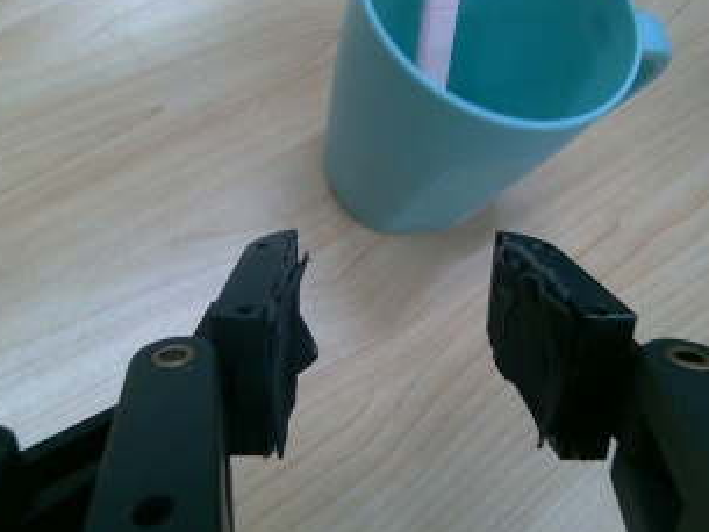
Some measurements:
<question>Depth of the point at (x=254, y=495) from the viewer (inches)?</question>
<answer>Maybe 7.0 in.</answer>
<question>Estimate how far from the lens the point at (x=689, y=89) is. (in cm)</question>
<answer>29.9 cm from the camera.</answer>
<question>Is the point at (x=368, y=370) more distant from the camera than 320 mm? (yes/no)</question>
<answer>no</answer>
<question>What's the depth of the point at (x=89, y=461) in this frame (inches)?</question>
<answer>Somewhere near 2.7 in.</answer>
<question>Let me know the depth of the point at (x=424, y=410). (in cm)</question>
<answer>20.2 cm.</answer>
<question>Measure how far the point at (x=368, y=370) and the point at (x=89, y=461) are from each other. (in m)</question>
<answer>0.141 m</answer>
